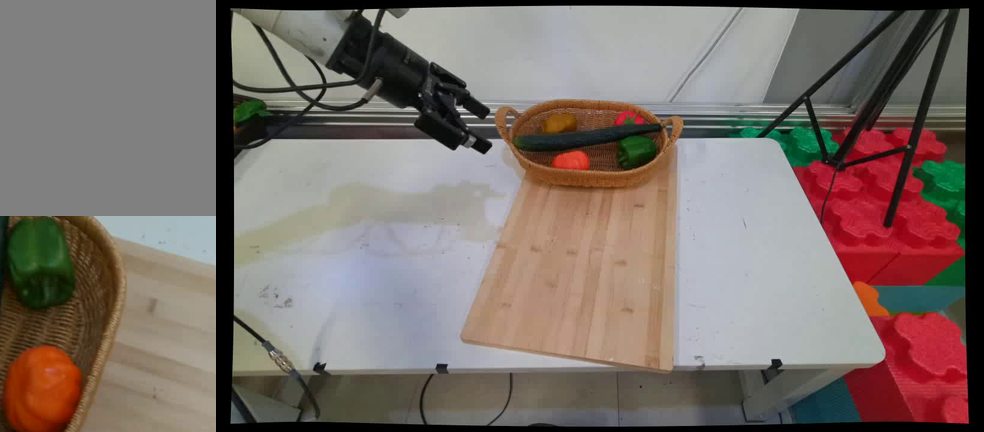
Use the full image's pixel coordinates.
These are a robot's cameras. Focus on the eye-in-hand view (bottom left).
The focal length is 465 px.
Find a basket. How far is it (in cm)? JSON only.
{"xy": [112, 306], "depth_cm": 46.0}
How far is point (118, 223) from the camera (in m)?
0.607
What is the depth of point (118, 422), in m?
0.477
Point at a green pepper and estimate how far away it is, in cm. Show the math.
Location: (39, 260)
Opposite edges: (8, 270), (69, 255)
Size in pixels = √((69 − 8)² + (270 − 255)²) = 63 px
Actual size ≈ 6.3 cm
Distance = focal length × actual size / size in pixels = 465 × 6.3 / 63 = 46.5 cm
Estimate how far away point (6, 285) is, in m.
0.528
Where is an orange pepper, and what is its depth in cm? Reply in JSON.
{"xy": [41, 389], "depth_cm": 40.3}
